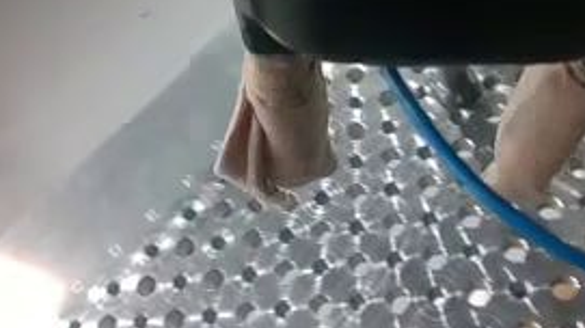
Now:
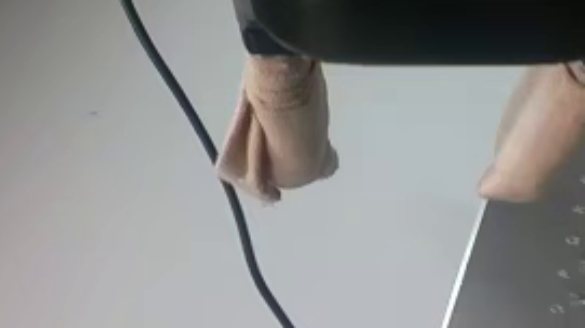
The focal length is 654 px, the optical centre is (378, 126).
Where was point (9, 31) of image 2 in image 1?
out of view
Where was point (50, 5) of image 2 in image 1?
out of view
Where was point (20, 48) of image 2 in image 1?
out of view
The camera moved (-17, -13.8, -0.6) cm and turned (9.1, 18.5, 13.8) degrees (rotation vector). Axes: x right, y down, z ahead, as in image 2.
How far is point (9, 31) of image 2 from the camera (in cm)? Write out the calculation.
In image 1: out of view, so can't triangulate
Depth by eye: about 150.5 cm
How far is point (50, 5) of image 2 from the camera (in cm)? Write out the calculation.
In image 1: out of view, so can't triangulate
Depth by eye: about 154.6 cm
